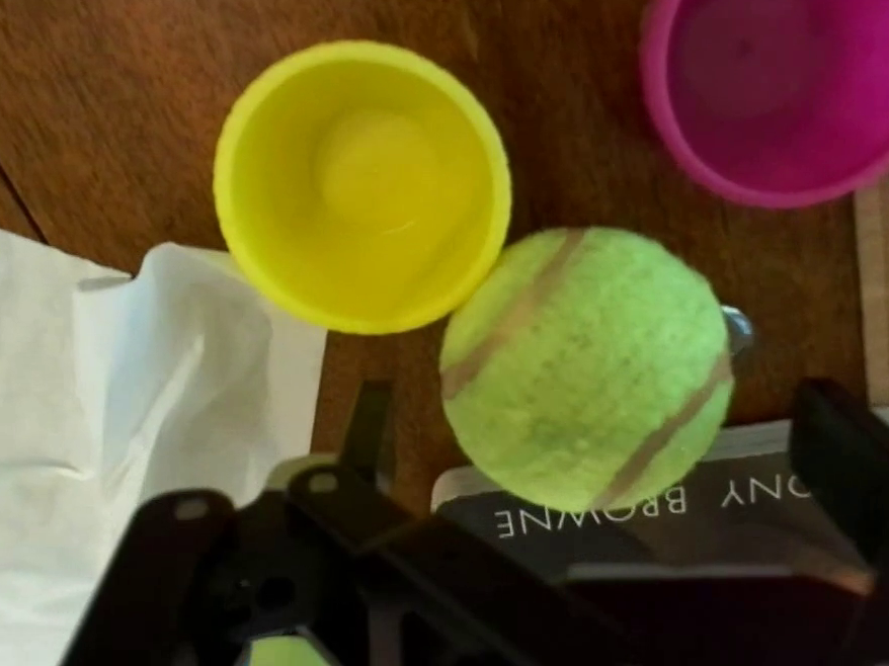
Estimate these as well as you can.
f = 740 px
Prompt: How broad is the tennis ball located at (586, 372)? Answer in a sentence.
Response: That'd be about 5.7cm.

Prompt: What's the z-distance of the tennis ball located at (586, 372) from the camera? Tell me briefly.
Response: 13.8cm, roughly.

